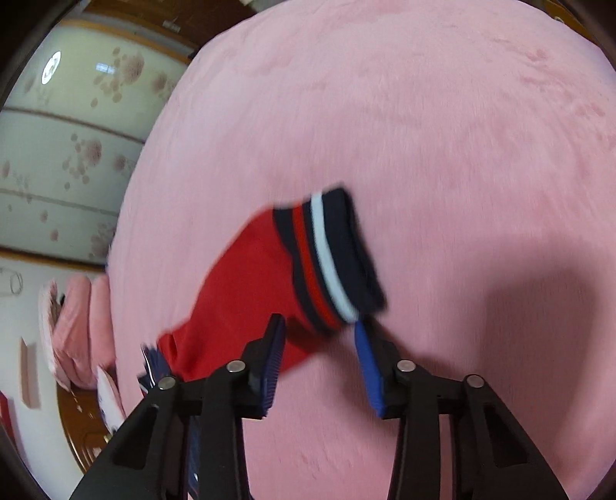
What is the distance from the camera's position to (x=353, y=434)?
115 millimetres

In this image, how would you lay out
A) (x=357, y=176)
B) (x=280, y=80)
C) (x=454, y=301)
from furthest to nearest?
(x=280, y=80) → (x=357, y=176) → (x=454, y=301)

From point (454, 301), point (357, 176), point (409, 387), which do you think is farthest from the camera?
point (357, 176)

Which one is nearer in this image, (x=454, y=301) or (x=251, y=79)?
(x=454, y=301)

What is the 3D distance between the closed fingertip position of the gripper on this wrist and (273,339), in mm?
37

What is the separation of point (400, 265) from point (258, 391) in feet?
0.294

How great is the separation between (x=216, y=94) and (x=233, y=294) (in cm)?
39.0

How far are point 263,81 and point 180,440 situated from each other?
34.5cm

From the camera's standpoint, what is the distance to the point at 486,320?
86 mm

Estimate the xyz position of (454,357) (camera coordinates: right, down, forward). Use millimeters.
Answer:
(67, 44, 92)

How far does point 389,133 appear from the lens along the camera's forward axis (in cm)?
12.6

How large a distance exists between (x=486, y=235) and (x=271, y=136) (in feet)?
0.635

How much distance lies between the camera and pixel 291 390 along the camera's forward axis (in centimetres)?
14.9

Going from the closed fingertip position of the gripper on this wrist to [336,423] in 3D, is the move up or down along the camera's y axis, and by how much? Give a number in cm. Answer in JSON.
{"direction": "down", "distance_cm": 6.3}

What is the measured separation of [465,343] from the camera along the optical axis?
9.1cm

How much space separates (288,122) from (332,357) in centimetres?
19.3

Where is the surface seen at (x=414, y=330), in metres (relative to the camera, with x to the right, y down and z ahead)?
(0.051, 0.033, 0.108)

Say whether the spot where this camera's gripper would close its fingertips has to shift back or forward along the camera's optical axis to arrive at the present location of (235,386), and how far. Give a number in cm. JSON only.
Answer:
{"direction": "back", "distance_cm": 6.1}

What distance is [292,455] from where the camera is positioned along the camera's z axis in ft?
0.460

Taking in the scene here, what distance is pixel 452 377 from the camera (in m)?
0.091

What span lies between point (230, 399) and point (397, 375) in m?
0.055

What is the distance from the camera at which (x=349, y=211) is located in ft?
0.436

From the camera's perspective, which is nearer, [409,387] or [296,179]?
[409,387]

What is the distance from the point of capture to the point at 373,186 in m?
0.130

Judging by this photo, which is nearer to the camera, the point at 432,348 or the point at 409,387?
the point at 409,387

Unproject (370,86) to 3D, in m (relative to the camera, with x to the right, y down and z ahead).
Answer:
(0.043, -0.136, 0.138)

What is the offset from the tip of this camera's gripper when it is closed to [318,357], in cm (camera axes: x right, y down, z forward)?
(0.2, 2.0, 0.7)
